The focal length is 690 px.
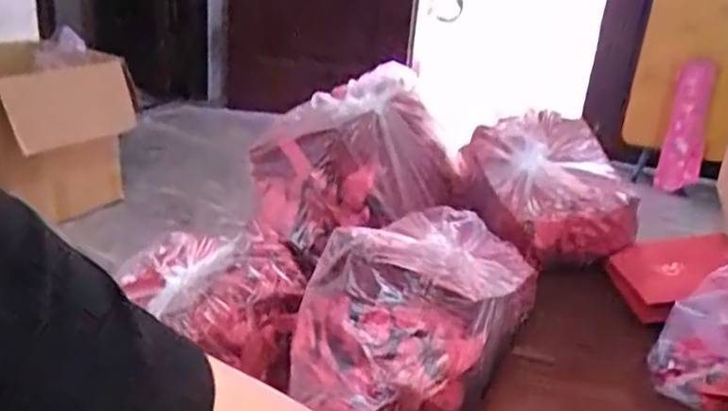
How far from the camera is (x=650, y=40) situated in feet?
6.924

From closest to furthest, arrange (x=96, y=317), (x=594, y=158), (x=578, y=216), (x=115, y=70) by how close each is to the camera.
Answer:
1. (x=96, y=317)
2. (x=578, y=216)
3. (x=594, y=158)
4. (x=115, y=70)

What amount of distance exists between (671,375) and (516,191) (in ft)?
0.849

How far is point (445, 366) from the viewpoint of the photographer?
1.733 feet

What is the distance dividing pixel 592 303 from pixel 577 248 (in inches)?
2.32

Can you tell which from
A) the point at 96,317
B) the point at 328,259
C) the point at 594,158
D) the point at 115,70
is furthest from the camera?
the point at 115,70

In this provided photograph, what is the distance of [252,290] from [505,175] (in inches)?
11.70

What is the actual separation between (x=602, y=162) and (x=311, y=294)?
37.7cm

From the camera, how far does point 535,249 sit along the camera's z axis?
0.716m

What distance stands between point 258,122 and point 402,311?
2162 mm

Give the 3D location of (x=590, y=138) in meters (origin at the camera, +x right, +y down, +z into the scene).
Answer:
(0.255, -0.075, 0.774)

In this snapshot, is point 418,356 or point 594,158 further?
point 594,158

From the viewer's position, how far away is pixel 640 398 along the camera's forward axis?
1.837 ft

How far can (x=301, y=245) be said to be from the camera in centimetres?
74.1

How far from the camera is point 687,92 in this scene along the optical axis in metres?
2.658

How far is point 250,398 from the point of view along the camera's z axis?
0.286 meters

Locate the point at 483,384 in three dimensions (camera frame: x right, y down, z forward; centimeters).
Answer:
(9.8, 14.6, 56.2)

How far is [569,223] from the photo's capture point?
70.1cm

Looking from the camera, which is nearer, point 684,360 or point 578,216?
point 684,360

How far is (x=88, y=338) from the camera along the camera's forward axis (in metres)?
0.221

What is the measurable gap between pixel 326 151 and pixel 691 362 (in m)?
0.391

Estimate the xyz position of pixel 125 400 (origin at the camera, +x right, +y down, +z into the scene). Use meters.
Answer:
(-0.078, 0.063, 0.224)
